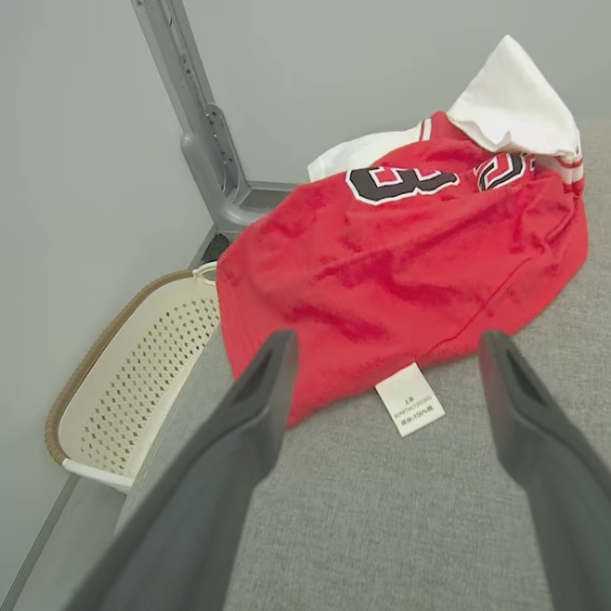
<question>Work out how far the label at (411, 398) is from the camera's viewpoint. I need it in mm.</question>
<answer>The camera is 240 millimetres from the label at (411, 398).</answer>
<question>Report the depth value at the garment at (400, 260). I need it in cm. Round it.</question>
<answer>It's roughly 27 centimetres from the lens.</answer>
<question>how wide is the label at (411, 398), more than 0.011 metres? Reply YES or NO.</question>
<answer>YES.</answer>
